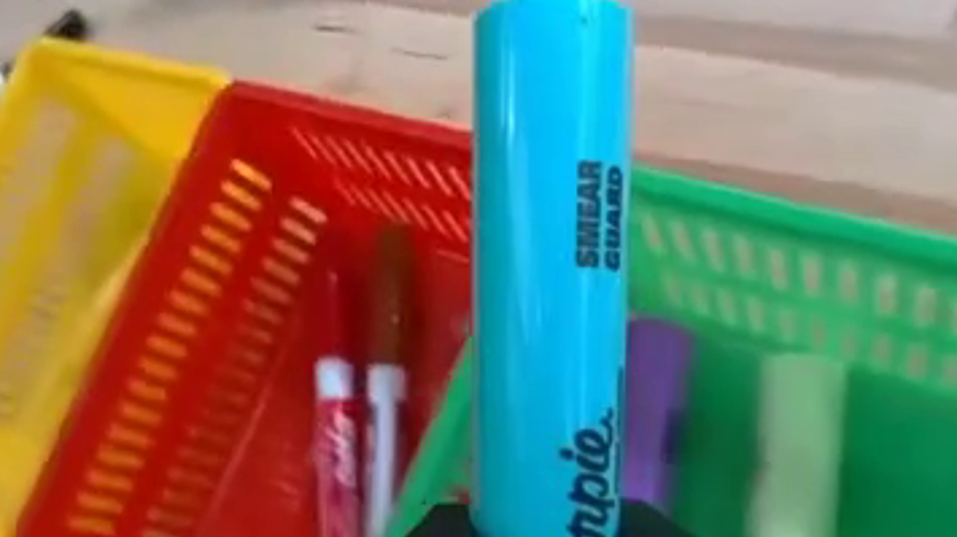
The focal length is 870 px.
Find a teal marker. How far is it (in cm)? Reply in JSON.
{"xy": [551, 36], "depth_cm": 8.8}
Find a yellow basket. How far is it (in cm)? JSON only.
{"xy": [98, 117], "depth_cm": 32.3}
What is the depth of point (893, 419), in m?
0.192
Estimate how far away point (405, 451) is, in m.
0.247
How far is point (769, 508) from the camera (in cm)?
18.6
